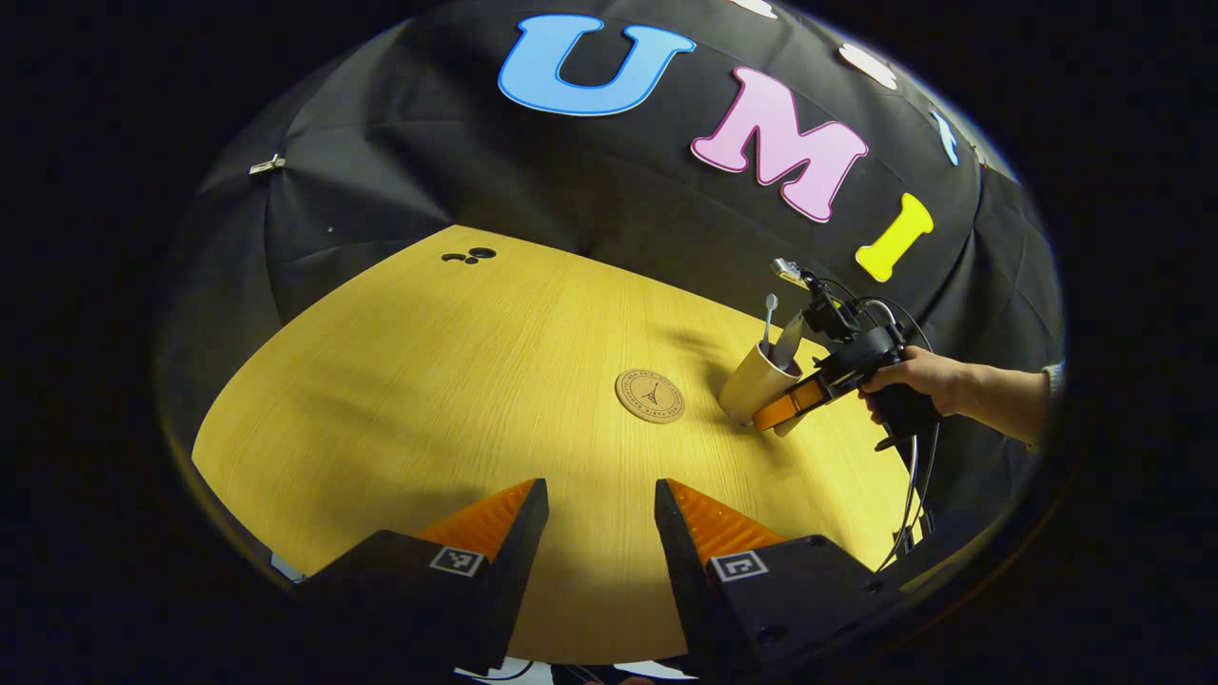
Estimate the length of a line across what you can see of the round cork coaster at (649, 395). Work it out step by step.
Actual size ≈ 9.6 cm
Edge pixels: (615, 379), (684, 413)
Size in the image = √((684 − 615)² + (413 − 379)²) = 77 px
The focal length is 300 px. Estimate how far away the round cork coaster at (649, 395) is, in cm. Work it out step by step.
Distance from the camera = focal length × actual size / size in the image = 300 × 9.6 / 77 = 37.4 cm
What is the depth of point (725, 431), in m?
0.358
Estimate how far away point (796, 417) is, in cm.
30.3
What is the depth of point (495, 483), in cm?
20.7
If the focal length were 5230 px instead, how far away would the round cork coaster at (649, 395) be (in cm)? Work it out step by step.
Distance from the camera = focal length × actual size / size in the image = 5230 × 9.6 / 77 = 652.1 cm
